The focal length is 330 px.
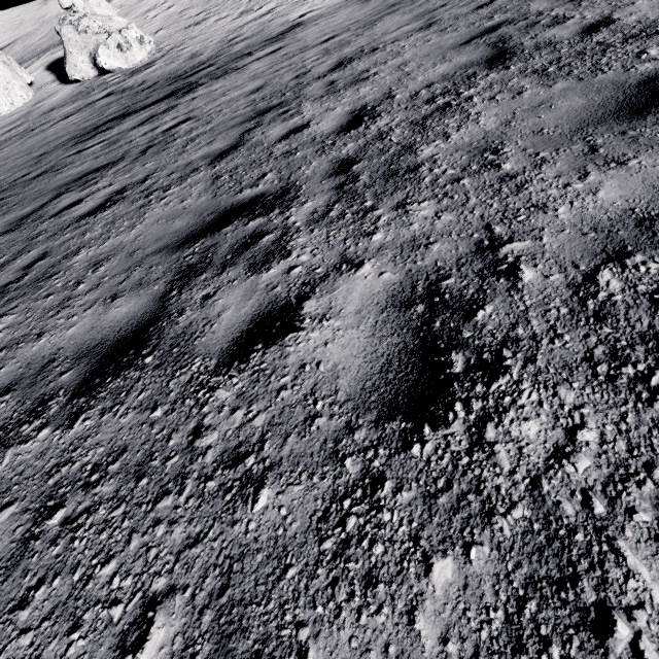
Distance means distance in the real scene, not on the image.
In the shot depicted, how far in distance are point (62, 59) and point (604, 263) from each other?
37.1 metres

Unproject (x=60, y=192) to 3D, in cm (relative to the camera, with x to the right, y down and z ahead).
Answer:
(-543, -277, 665)

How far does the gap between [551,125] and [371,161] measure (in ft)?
5.27

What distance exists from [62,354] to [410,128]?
409 centimetres

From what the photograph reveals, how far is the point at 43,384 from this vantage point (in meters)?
2.40

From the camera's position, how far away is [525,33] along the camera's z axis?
4879mm

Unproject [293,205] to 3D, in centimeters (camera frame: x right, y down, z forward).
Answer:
(-35, -122, 325)

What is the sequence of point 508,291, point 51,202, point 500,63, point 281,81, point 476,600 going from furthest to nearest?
point 281,81, point 51,202, point 500,63, point 508,291, point 476,600

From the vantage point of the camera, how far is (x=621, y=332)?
4.78 ft

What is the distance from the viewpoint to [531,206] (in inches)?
87.1

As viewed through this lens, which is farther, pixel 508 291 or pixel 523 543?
pixel 508 291

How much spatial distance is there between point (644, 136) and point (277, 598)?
11.8 ft

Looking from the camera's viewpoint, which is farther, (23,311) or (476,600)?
(23,311)

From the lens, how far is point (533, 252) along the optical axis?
1.92 meters

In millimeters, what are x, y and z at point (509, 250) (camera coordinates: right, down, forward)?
(1086, -476, 1991)

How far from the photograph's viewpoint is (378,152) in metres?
3.53

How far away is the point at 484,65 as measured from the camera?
4.48m

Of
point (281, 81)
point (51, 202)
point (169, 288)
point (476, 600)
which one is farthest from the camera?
point (281, 81)

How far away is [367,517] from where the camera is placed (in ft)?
4.09

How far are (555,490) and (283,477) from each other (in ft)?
3.38

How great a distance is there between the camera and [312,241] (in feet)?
8.81

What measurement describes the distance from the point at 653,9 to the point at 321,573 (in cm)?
684

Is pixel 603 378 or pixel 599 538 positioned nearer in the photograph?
pixel 599 538
